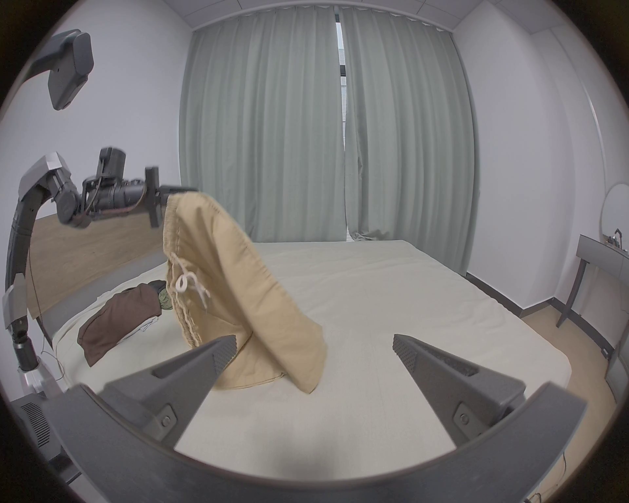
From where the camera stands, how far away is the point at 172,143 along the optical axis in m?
1.107

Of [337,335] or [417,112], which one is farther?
[417,112]

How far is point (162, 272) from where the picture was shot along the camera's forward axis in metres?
0.826

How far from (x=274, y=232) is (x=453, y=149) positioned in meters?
1.824

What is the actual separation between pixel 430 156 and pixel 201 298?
5.749 feet

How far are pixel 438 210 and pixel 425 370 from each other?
1.701 metres

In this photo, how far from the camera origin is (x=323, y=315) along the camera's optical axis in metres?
0.534

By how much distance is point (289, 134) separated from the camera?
3.918 ft

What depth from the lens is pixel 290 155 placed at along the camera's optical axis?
1.250 metres

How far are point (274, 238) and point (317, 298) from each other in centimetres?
99.6

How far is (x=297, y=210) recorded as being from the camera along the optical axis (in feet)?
4.631

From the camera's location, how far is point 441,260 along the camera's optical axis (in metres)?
1.427

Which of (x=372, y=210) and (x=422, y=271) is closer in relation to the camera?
(x=422, y=271)

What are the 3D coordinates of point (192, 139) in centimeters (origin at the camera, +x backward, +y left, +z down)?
(-116.2, 111.9, -103.2)

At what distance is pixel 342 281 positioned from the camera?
759 millimetres

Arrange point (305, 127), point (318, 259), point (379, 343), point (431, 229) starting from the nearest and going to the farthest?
point (379, 343) < point (318, 259) < point (305, 127) < point (431, 229)

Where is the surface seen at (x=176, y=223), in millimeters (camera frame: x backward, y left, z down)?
(-241, 239, -49)

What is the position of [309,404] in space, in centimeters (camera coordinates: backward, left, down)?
(-26.2, 0.9, 29.8)

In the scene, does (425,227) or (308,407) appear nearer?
(308,407)

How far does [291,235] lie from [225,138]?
3.441ft

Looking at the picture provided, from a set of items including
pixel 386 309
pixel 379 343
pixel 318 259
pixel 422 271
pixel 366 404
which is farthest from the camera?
pixel 318 259

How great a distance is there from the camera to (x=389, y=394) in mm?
263

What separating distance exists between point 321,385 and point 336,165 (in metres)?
1.382
